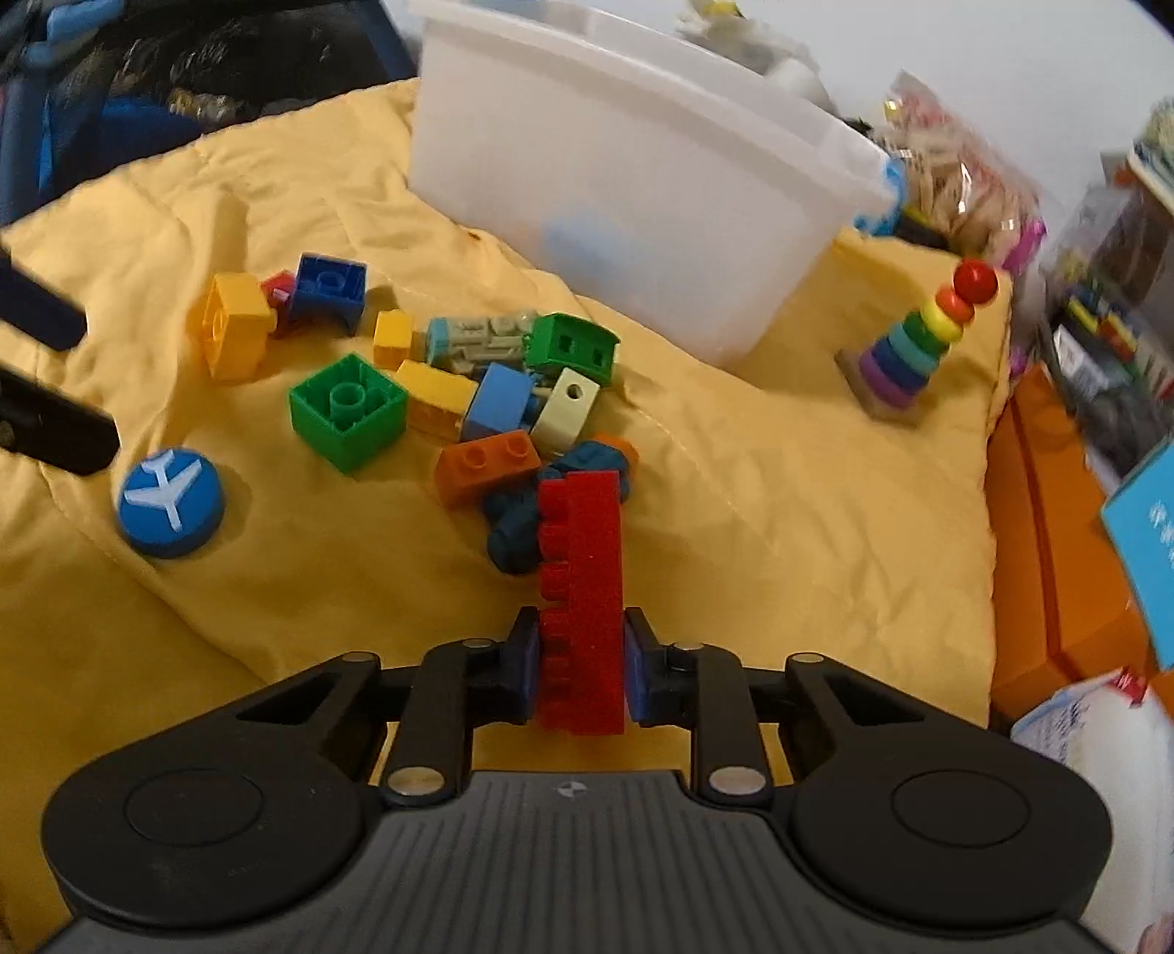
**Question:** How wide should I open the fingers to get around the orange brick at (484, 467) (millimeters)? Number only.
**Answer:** 17

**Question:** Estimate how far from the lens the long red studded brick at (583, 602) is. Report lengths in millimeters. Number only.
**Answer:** 126

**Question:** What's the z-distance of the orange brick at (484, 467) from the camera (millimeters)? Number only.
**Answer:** 171

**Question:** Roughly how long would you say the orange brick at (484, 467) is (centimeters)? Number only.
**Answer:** 3.5

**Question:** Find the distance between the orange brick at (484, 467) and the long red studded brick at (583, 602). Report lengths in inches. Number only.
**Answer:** 2.5

